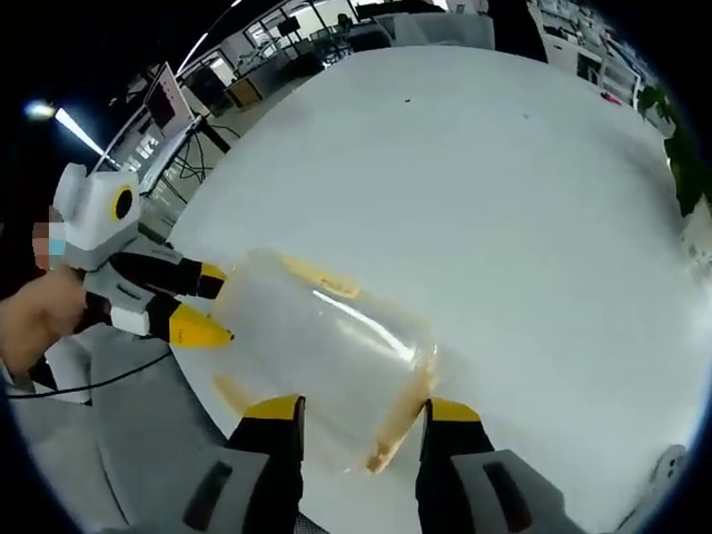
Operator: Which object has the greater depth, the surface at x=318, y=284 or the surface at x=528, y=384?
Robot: surface at x=318, y=284
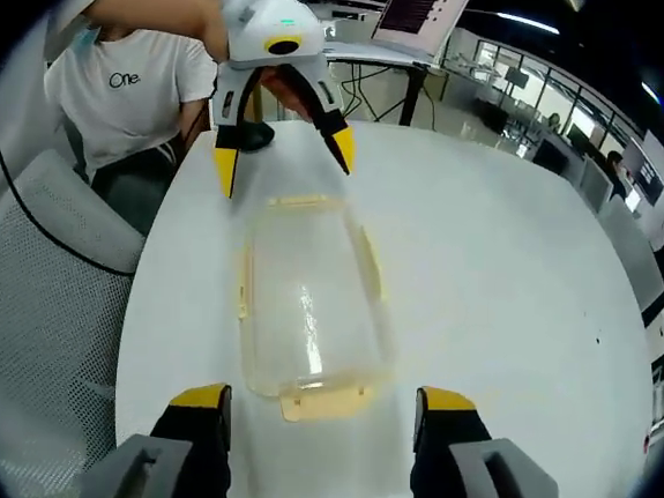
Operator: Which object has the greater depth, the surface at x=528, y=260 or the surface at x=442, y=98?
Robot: surface at x=442, y=98
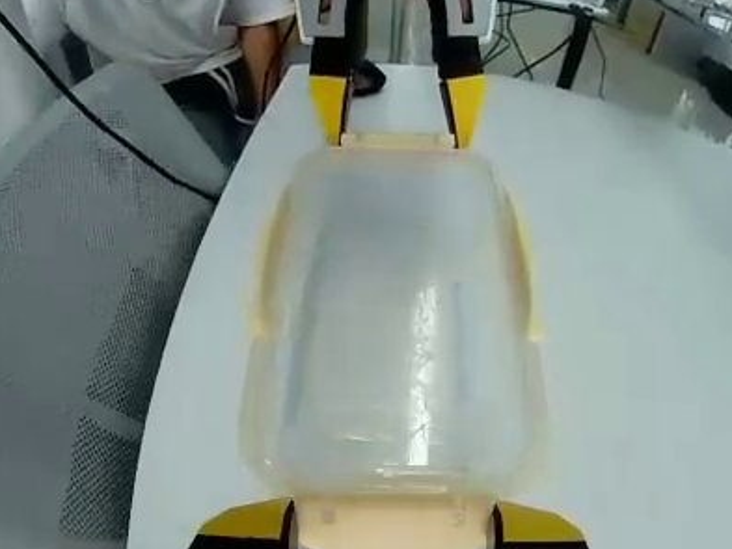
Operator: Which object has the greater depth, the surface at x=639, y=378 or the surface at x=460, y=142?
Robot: surface at x=639, y=378
